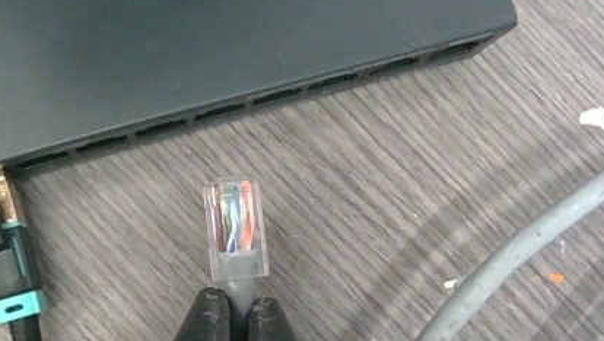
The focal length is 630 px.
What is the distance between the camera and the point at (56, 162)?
The depth is 0.154 m.
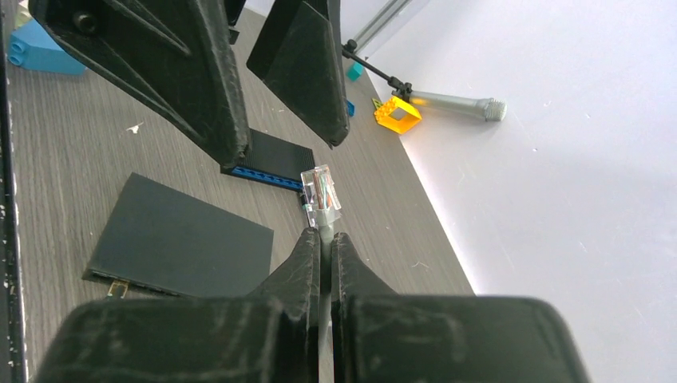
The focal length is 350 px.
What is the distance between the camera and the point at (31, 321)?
The depth is 0.242 m.
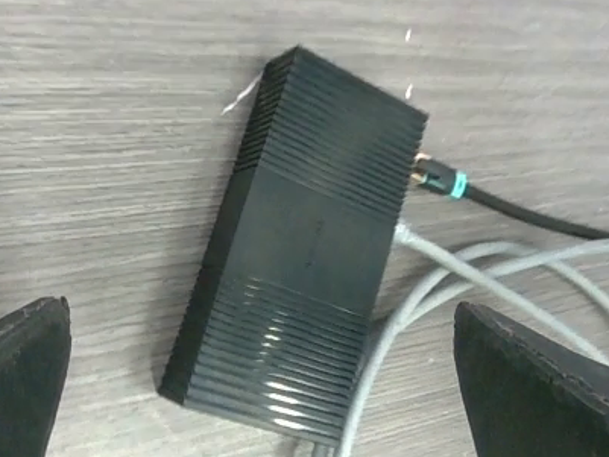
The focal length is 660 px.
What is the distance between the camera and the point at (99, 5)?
The depth is 0.241 m.
